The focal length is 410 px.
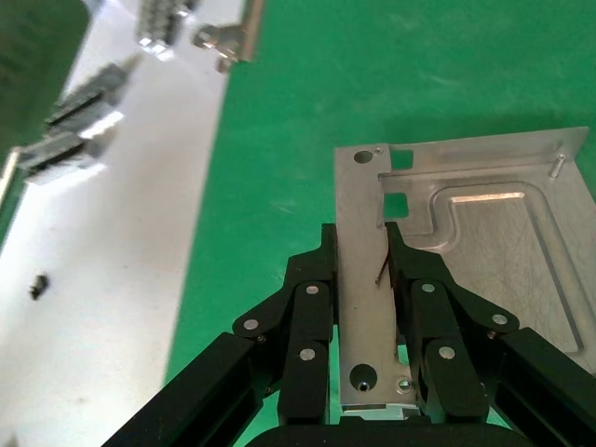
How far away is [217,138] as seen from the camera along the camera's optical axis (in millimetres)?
302

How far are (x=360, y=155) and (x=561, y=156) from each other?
0.090 m

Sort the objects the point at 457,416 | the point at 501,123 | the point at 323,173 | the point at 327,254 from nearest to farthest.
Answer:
the point at 457,416 → the point at 327,254 → the point at 501,123 → the point at 323,173

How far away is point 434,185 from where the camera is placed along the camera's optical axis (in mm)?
185

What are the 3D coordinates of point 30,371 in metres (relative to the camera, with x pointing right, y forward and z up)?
(-0.317, 0.505, -0.176)

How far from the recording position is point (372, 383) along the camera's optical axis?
0.395 ft

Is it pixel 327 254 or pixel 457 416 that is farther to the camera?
pixel 327 254

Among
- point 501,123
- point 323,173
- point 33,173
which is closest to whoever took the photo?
point 501,123

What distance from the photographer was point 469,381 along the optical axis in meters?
0.083

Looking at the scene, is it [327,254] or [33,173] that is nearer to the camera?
[327,254]

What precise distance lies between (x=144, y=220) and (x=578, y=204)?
452 mm

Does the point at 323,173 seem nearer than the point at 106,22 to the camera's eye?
Yes

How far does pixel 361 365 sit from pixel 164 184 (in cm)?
43.3

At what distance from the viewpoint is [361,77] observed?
260 mm

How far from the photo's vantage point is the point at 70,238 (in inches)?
21.91

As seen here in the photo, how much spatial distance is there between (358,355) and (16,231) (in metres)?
0.663

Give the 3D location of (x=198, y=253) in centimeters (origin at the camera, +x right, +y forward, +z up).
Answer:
(-6.3, 26.8, -2.0)

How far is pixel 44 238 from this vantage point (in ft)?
1.922

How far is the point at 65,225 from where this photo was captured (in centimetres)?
57.3

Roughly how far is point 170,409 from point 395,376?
0.066 m

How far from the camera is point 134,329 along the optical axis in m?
0.444

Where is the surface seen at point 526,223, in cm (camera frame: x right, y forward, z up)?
(9.8, 16.6, 0.0)

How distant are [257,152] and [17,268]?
1.616 ft
